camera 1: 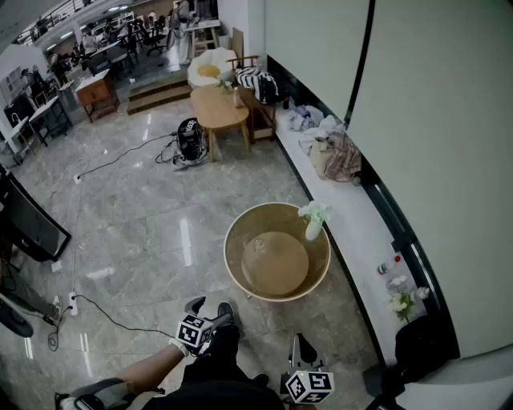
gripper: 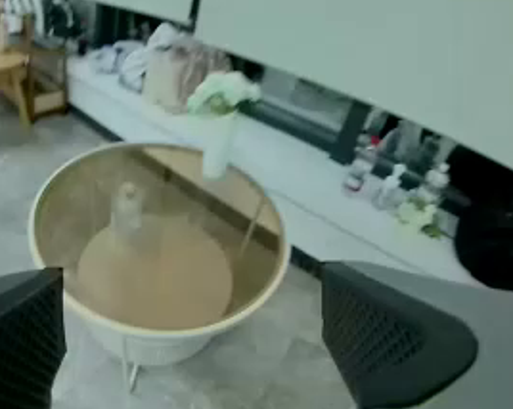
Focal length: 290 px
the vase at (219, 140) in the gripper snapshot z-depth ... 71.5 cm.
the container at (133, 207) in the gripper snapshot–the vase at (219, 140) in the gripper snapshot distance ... 27.7 cm.
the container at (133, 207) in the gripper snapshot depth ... 56.9 cm.
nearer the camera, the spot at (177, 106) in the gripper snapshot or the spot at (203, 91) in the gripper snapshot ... The spot at (203, 91) in the gripper snapshot.
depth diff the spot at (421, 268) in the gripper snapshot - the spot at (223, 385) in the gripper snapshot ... 14.4 cm.
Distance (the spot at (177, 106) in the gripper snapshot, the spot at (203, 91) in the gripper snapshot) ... 58.4 cm.
